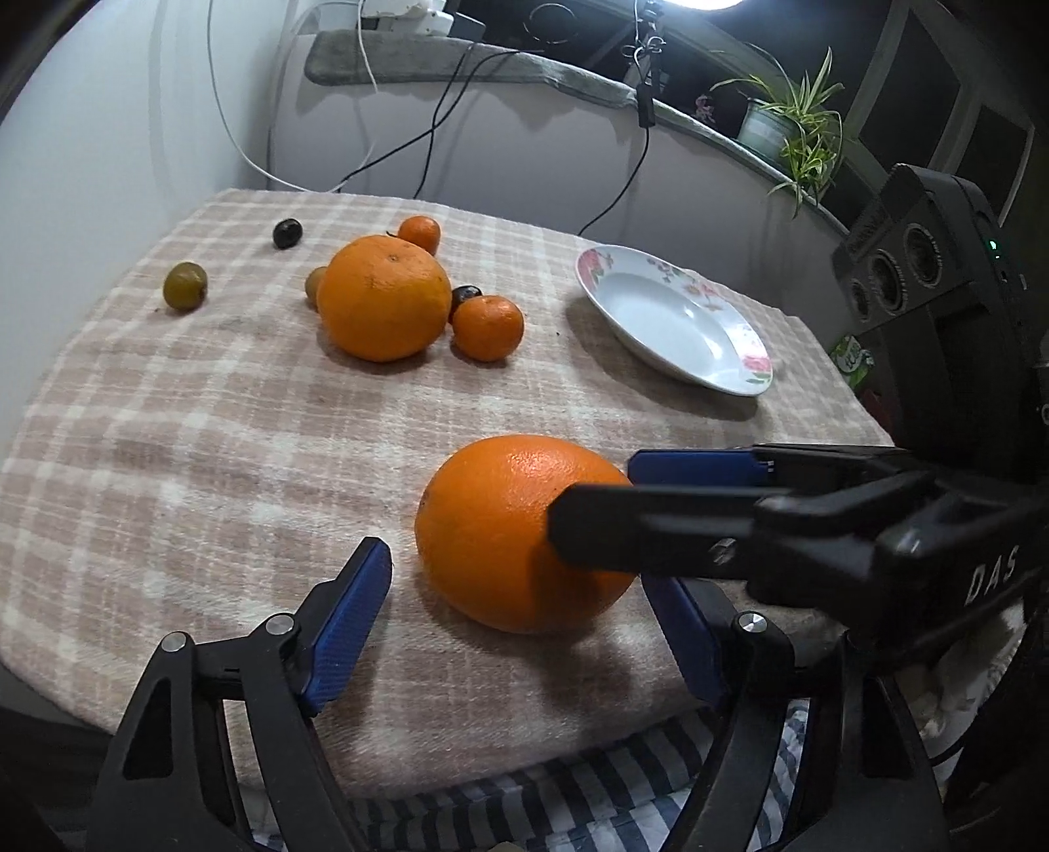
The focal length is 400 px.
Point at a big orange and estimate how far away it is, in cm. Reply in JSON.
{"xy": [486, 554], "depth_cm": 10.1}
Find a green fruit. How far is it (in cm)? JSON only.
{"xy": [187, 279], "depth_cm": 17.4}
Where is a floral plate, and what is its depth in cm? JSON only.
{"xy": [668, 314], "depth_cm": 32.3}
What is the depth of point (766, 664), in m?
0.057
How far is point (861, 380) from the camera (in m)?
0.662
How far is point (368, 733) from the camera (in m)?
0.098
